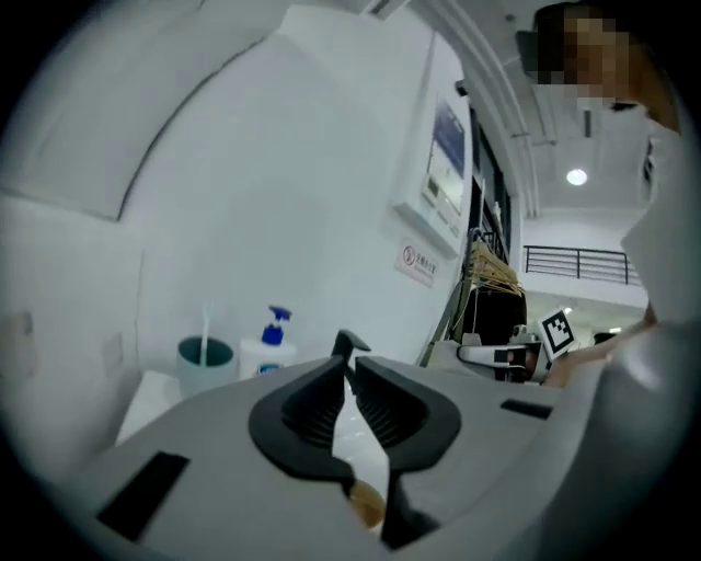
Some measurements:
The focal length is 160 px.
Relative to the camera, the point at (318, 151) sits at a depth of 33.9 cm.
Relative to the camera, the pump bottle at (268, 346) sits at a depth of 21.8 cm.
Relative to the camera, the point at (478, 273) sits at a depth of 74.4 cm.
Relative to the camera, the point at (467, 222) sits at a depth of 73.8 cm.
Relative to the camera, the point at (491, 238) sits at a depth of 222.7 cm.
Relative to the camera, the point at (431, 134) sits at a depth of 51.3 cm.
